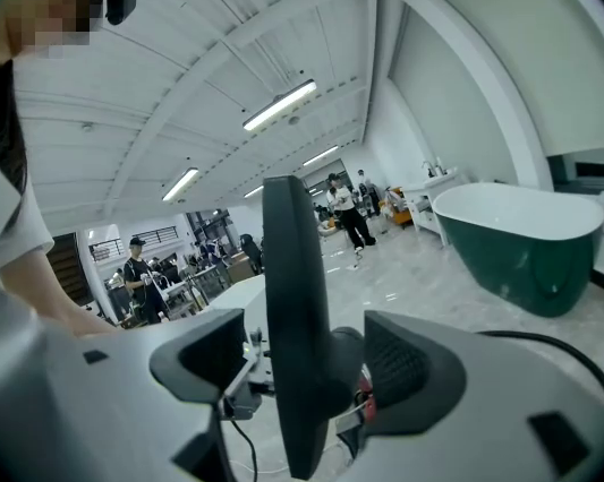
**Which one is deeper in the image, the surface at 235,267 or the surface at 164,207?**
The surface at 164,207.

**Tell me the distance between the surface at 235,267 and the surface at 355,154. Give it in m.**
4.28 m.

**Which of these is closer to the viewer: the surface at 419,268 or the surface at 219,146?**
The surface at 419,268.

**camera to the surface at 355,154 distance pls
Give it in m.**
4.40 m.

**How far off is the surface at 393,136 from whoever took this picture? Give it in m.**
2.76 m.

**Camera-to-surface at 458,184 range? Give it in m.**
1.50 m.

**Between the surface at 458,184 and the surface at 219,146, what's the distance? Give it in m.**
3.79 m.

